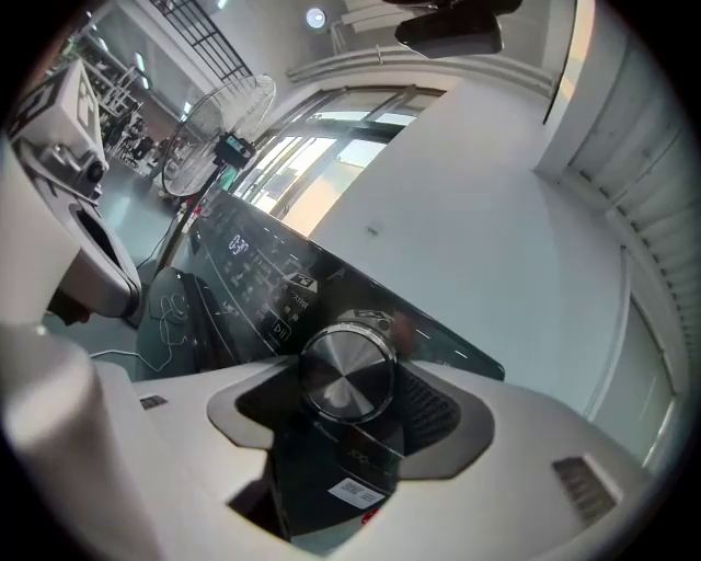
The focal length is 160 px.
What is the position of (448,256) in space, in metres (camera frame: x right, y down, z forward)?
(0.545, -0.121, 0.836)

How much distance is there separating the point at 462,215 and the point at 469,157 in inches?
23.46

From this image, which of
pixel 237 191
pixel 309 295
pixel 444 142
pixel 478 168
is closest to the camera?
pixel 309 295

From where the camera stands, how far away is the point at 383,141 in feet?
5.51

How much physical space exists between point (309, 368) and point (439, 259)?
93.1cm

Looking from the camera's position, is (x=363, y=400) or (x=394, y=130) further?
(x=394, y=130)

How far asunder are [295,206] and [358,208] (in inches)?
42.76

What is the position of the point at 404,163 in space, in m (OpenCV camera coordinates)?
(0.416, -0.882, 1.085)

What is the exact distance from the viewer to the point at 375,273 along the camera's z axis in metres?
0.95

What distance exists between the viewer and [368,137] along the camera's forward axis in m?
1.75

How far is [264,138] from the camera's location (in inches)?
103.84

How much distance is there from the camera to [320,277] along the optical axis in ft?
0.41

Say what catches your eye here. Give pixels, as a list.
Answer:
- standing fan (225,119)

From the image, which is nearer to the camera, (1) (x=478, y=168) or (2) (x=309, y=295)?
(2) (x=309, y=295)

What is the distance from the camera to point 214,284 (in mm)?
145

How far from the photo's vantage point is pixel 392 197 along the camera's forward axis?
3.406ft

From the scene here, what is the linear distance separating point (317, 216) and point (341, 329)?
173.7 centimetres

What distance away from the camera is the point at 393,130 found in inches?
62.03
